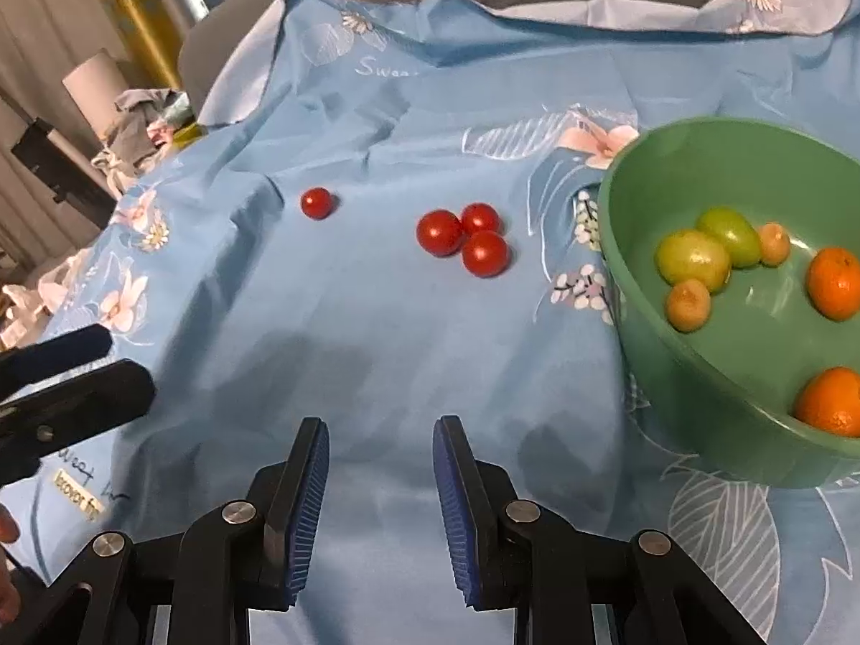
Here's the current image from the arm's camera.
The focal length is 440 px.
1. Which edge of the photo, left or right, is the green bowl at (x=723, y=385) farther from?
Left.
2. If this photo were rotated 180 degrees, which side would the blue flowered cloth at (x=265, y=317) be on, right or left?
Right.
